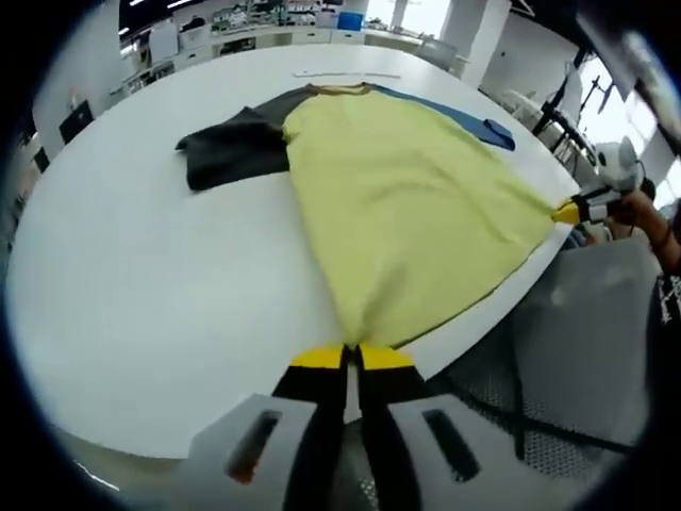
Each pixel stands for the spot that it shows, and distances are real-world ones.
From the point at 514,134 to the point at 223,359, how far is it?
2.412ft

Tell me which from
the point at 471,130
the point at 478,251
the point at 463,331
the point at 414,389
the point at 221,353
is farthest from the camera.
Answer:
the point at 471,130

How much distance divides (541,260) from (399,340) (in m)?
0.23

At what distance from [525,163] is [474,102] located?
0.29 meters

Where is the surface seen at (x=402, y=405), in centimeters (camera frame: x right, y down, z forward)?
(1.8, 5.2, 6.1)

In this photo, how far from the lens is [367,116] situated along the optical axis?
11.77 inches

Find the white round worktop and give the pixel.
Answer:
(149, 287)

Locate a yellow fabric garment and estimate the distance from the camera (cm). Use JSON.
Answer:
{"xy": [409, 212], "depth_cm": 19.9}

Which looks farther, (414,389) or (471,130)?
(471,130)

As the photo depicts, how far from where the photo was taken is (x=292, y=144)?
0.24 meters

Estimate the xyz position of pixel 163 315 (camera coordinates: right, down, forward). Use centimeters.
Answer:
(-14.7, 5.1, 12.7)

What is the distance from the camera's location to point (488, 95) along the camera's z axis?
3.02m

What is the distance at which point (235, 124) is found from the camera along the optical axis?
22.5cm

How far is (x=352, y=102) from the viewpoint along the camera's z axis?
320mm

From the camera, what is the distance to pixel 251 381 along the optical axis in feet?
0.39

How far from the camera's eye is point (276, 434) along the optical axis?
4.5 centimetres

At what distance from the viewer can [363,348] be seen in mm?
106

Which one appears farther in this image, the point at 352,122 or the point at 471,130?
the point at 471,130

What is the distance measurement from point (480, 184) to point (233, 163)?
11.72 inches
